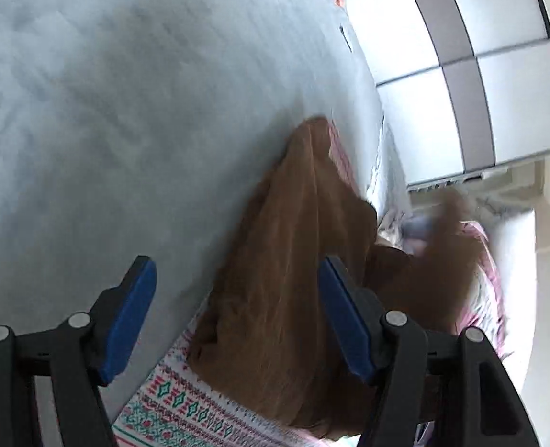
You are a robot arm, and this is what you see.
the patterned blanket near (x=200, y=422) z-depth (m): 0.192
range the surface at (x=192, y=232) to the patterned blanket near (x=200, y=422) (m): 0.160
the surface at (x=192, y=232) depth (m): 0.228
